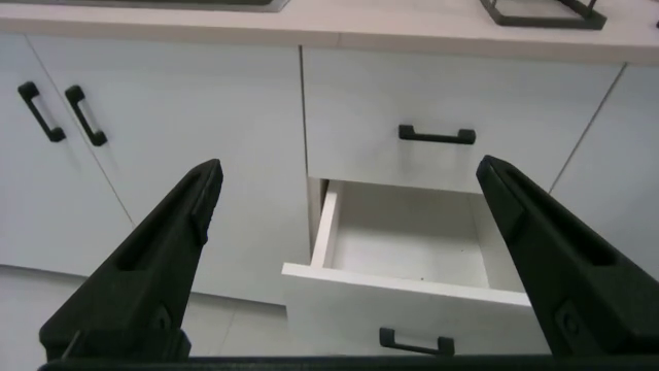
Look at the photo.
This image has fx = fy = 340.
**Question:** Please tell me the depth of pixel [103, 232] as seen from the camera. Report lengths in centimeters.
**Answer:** 73.1cm

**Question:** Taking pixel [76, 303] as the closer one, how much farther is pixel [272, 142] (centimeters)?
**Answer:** 45.1cm

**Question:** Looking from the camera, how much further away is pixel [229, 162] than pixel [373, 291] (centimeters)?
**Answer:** 13.8cm

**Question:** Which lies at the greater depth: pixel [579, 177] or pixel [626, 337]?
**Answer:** pixel [579, 177]

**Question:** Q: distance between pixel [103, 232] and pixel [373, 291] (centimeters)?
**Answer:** 63.3cm

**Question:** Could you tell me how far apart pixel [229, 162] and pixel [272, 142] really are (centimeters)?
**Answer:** 9.0cm

